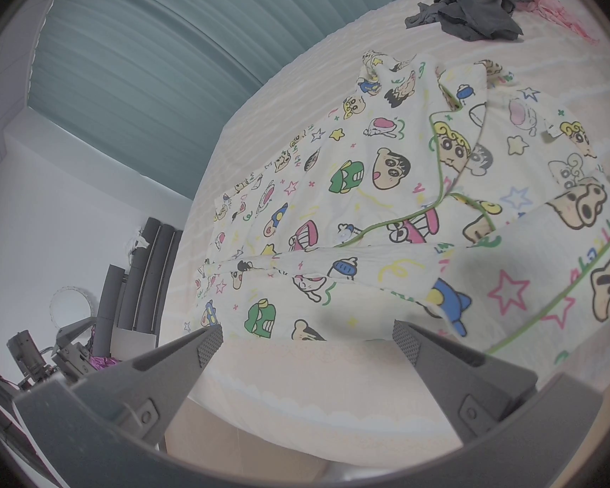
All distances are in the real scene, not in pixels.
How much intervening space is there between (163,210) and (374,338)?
2.465 m

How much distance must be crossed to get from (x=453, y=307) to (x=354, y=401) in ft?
0.343

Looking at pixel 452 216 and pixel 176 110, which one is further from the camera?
pixel 176 110

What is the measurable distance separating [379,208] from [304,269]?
91 mm

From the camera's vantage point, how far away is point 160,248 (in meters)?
1.687

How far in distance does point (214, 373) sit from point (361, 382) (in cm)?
23.7

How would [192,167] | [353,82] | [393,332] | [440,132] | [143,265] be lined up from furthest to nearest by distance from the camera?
[192,167], [143,265], [353,82], [440,132], [393,332]

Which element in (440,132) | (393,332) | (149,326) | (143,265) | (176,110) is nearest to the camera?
(393,332)

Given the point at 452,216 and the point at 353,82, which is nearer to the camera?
the point at 452,216

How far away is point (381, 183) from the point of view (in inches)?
6.60

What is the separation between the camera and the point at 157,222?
173.5 centimetres

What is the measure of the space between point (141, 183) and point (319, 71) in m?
2.296

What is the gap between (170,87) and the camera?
94.9 centimetres

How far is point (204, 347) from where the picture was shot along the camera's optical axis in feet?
0.238

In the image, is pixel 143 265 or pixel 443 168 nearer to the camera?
pixel 443 168

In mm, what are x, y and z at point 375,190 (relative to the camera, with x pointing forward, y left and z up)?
(170, -70, 53)

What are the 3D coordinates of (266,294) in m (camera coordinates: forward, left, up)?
(0.202, 0.043, -0.058)

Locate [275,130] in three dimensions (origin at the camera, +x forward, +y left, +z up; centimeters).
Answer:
(41.7, 7.5, 28.9)

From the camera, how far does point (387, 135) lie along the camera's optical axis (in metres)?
0.183

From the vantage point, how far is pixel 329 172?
22.8cm

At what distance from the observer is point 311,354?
0.156m

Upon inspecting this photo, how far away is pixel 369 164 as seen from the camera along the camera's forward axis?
0.619ft

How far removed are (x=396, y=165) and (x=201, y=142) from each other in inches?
76.41
